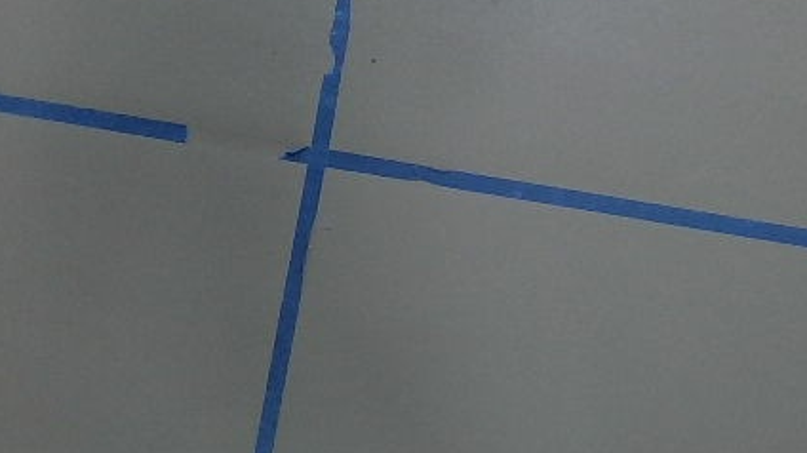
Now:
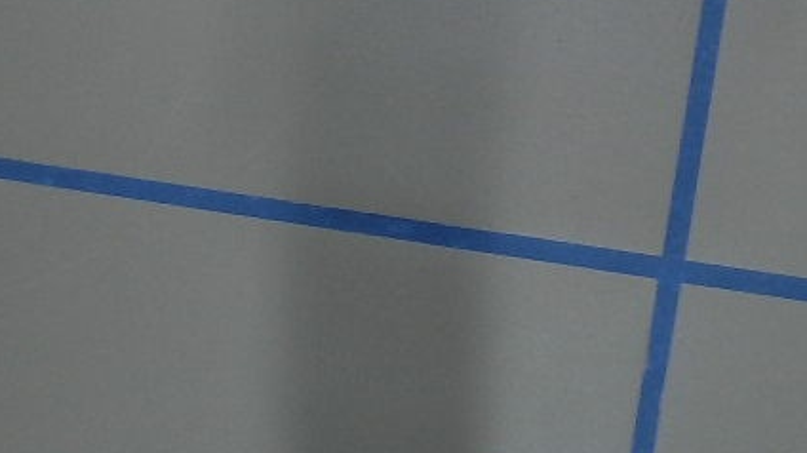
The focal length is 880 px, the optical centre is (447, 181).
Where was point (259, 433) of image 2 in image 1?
[701, 409]
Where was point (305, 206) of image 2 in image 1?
[741, 219]
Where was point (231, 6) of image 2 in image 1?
[679, 53]
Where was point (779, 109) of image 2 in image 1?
out of view
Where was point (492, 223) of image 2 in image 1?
out of view
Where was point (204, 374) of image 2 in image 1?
[654, 360]
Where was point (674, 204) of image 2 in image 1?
out of view
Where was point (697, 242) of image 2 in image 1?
out of view
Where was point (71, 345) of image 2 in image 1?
[536, 336]
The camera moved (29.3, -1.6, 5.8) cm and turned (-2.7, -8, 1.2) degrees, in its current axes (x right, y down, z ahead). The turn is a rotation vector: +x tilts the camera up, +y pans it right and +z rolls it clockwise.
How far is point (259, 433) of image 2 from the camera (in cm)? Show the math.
Same point in image 1: (701, 409)
Lens distortion: small
Corrected for the turn = (701, 409) rotated by (2.7, 8, -1.2) degrees = (841, 369)
Shift in x = 841 − 259 = 582 px
Pixels from centre = 841 − 447 = 394 px
Depth = (focal length × move right − pixels from centre × move ahead) ÷ shift = (880 × 29.3 − 394 × 5.8) ÷ 582 = (25784 − 2285.2) ÷ 582 = 23498.8 ÷ 582 = 40.4 cm
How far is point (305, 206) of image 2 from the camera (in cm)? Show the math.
Same point in image 1: (741, 219)
Lens distortion: small
Corrected for the turn = (741, 219) rotated by (2.7, 8, -1.2) degrees = (885, 171)
Shift in x = 885 − 305 = 580 px
Pixels from centre = 885 − 447 = 438 px
Depth = (focal length × move right − pixels from centre × move ahead) ÷ shift = (880 × 29.3 − 438 × 5.8) ÷ 580 = (25784 − 2540.4) ÷ 580 = 23243.6 ÷ 580 = 40.1 cm
